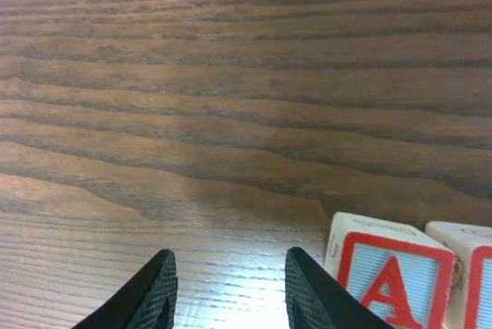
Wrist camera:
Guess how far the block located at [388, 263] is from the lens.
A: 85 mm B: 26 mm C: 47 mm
A
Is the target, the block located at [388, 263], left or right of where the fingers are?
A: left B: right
B
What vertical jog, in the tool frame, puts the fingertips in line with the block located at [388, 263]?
9 mm up.
